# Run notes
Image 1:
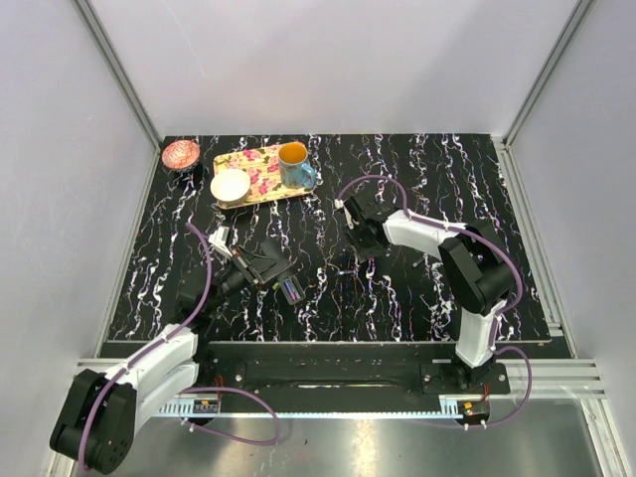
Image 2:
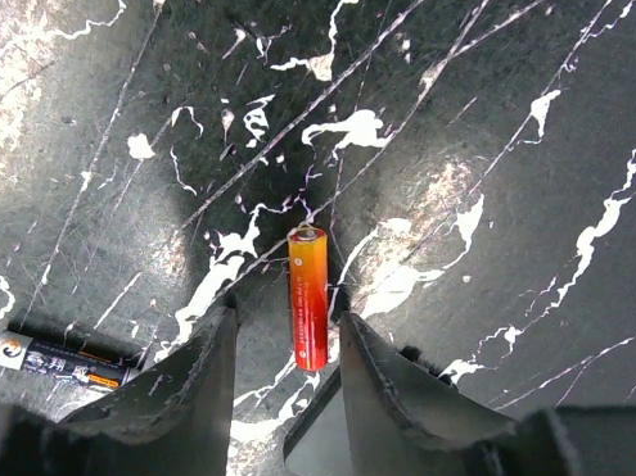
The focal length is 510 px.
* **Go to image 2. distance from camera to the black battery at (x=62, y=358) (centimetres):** 14
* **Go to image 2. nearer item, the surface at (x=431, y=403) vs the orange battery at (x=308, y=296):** surface at (x=431, y=403)
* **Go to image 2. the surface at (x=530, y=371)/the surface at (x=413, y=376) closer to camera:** surface at (x=413, y=376)
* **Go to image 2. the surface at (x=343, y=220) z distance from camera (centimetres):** 14
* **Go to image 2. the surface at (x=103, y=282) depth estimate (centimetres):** 14
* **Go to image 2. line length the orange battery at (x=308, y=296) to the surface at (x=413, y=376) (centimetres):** 5
